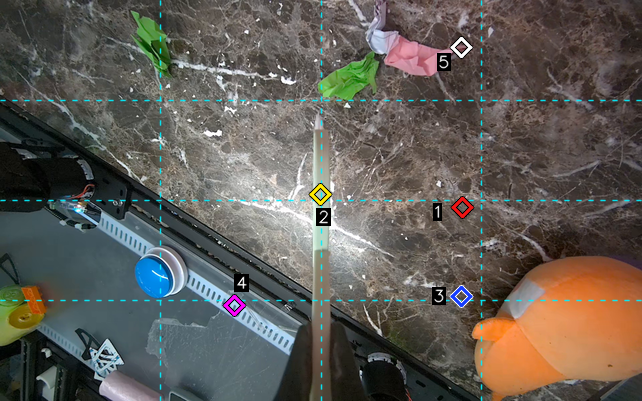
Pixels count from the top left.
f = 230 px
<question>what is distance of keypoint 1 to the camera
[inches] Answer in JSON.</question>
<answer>{"value_in": 11.3}</answer>
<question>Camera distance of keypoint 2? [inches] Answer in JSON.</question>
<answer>{"value_in": 3.6}</answer>
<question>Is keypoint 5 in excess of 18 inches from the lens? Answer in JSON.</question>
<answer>{"value": false}</answer>
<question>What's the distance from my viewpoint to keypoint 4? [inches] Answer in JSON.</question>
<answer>{"value_in": 15.9}</answer>
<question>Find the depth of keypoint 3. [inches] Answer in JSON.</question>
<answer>{"value_in": 12.3}</answer>
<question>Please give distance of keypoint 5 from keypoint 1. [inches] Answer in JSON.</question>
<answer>{"value_in": 6.7}</answer>
